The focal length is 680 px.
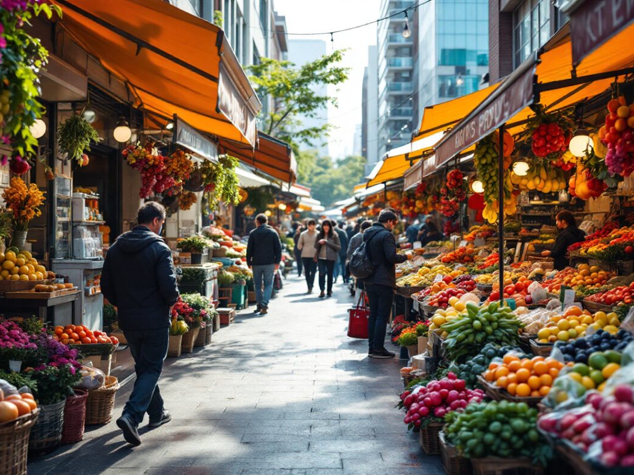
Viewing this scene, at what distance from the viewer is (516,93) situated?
4765 millimetres

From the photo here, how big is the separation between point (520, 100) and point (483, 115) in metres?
1.17

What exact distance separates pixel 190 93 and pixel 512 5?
12836 mm

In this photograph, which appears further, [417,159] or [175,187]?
[417,159]

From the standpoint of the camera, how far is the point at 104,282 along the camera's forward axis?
6.34 meters

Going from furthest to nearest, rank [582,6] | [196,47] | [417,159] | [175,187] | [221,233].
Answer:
[221,233], [417,159], [175,187], [196,47], [582,6]

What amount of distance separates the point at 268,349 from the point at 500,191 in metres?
5.48

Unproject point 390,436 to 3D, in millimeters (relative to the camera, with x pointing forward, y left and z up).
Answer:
(6160, -672, -1815)

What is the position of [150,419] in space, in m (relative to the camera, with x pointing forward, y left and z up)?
(6.57, 1.62, -1.77)

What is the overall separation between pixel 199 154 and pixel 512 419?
701cm

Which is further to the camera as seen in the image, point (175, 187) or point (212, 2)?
point (212, 2)

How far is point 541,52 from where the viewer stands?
4.97 metres

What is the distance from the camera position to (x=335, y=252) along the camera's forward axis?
19.0m

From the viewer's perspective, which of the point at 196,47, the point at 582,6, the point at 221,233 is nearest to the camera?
the point at 582,6

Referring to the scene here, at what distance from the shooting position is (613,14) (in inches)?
140

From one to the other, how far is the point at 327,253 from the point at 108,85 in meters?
9.84

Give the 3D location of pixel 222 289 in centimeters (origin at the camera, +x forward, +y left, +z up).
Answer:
(1554, 218, -119)

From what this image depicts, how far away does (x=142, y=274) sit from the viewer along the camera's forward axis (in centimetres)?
613

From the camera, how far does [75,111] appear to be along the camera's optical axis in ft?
29.0

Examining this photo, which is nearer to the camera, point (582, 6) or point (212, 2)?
point (582, 6)

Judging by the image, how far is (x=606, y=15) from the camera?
3661 mm

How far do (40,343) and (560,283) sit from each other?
6054 millimetres

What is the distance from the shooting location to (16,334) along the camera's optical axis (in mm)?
6176
